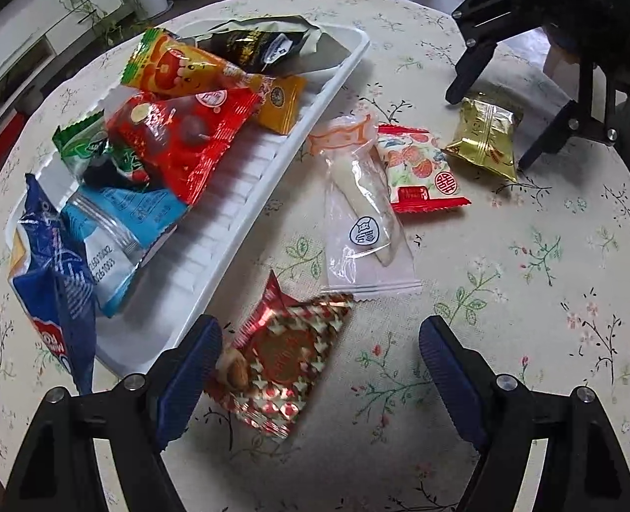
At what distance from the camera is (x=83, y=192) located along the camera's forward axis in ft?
0.420

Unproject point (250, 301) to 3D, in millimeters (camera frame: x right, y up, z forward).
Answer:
(-32, -23, 148)

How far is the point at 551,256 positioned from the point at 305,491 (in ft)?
0.600

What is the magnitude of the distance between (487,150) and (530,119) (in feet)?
0.318

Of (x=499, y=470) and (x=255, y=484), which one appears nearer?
(x=499, y=470)

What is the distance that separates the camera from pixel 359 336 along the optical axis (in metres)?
0.138

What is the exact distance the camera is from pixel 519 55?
0.738 ft

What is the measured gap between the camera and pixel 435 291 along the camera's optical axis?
0.143m

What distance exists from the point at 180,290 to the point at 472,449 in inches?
6.58

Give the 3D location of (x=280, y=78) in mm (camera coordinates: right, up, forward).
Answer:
(-23, 115, 175)

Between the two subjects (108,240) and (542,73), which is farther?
(542,73)

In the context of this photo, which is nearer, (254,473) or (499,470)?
(499,470)

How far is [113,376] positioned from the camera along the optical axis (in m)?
0.136

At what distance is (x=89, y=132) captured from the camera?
0.405 ft

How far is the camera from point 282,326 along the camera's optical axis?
0.401ft

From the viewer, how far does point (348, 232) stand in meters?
0.153

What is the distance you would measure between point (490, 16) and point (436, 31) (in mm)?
118

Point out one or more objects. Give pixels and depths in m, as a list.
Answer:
- red-gold packet (284,357): 0.121 m
- white tray (275,169): 0.137 m
- gold packet (482,137): 0.151 m
- white bar (363,218): 0.148 m
- flowered red-edged packet (415,169): 0.153 m
